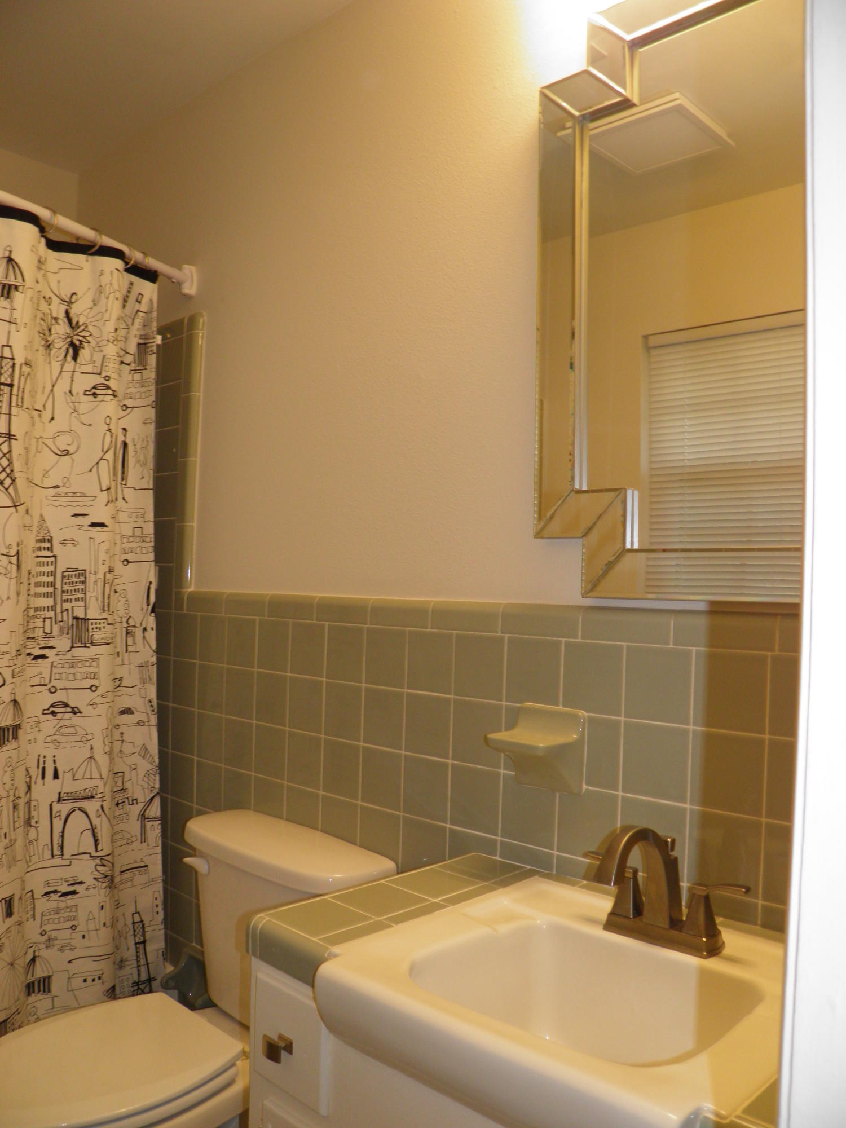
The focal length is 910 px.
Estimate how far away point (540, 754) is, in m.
1.344
